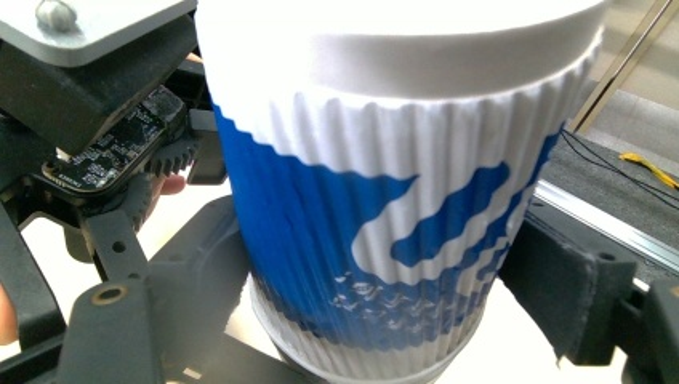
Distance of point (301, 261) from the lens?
63 mm.
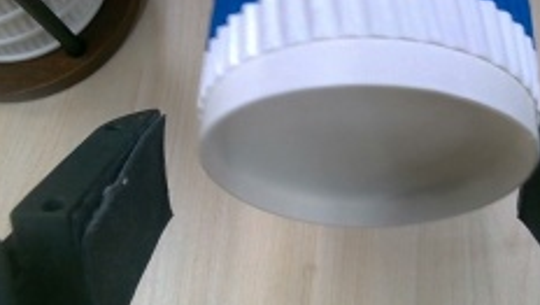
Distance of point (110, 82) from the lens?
219 mm.
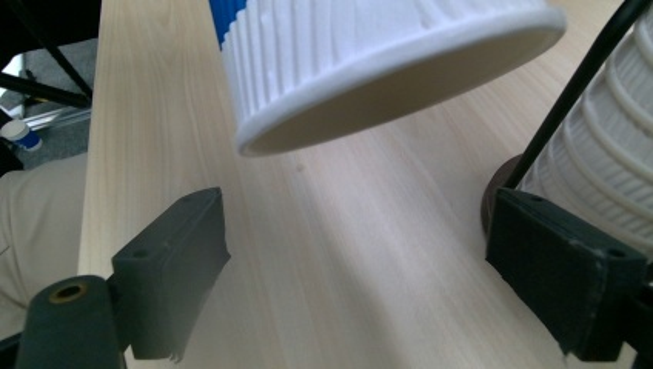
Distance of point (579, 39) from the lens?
296 mm.
